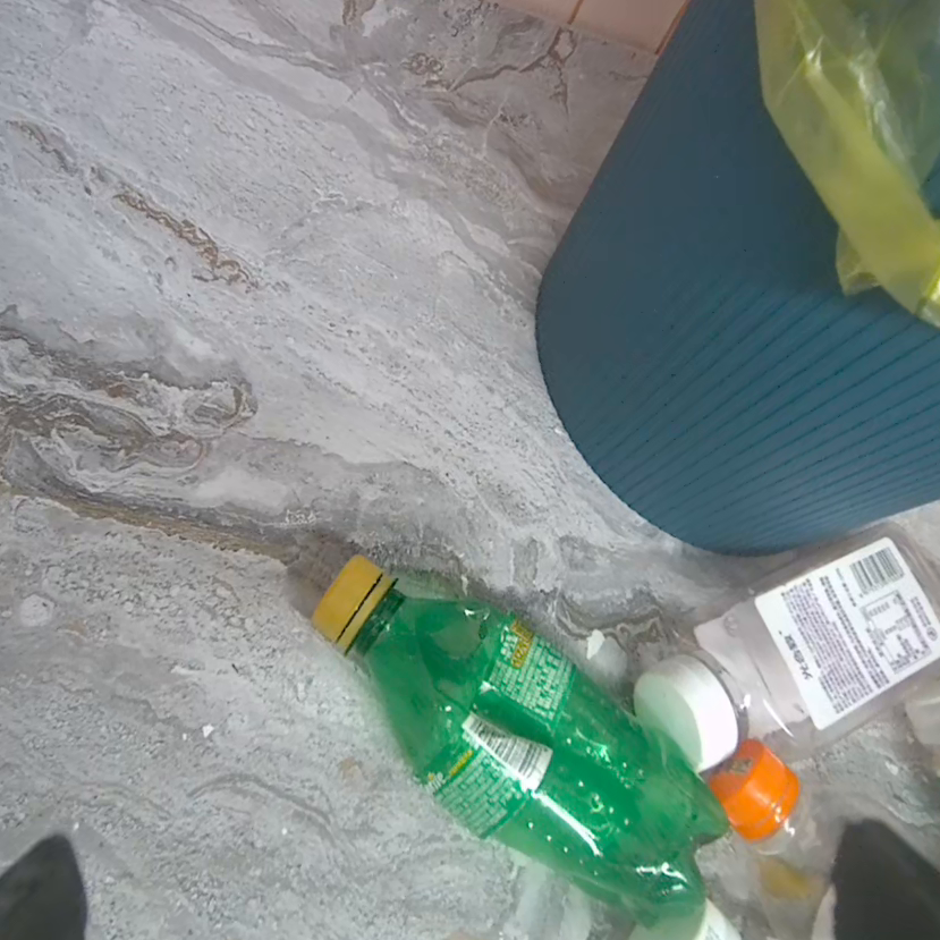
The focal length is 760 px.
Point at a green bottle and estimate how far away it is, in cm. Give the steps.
Position in the image: (536, 762)
Opposite edges: (330, 586), (703, 899)
Size in the image = sqrt((703 - 330)^2 + (899 - 586)^2) = 487 px
Real size: about 15.7 cm
Depth = focal length * real size / size in the image = 760 * 15.7 / 487 = 24.5 cm
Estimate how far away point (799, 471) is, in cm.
28.7
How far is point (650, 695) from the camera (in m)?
0.30
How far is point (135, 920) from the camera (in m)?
0.24
